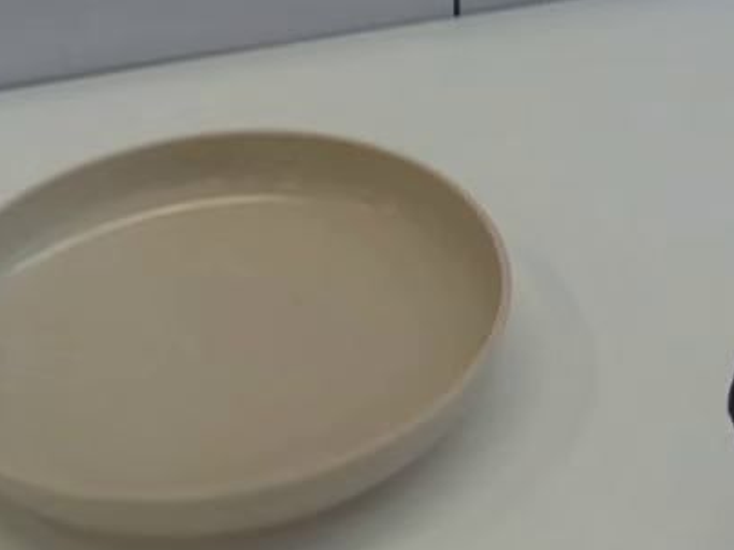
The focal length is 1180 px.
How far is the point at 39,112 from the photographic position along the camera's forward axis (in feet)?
1.985

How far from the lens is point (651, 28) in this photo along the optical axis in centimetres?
62.5

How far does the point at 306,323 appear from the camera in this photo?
437 mm

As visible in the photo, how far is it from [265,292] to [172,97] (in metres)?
0.190

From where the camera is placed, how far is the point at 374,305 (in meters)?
0.442

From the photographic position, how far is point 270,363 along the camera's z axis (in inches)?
16.52

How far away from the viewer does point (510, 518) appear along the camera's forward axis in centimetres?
36.2

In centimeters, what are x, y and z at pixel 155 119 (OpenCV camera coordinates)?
(-10.6, -7.6, 58.7)

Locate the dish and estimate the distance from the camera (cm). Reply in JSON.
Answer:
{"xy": [210, 319], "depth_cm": 44.1}

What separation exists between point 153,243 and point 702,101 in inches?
10.13

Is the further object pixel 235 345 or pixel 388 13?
pixel 388 13

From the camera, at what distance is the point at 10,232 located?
46.2cm

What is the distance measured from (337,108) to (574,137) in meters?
0.113

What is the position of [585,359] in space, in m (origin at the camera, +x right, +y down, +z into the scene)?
(0.074, 0.030, 0.420)

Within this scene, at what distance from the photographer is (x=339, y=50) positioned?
632 millimetres

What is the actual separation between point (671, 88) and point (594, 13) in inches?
3.41
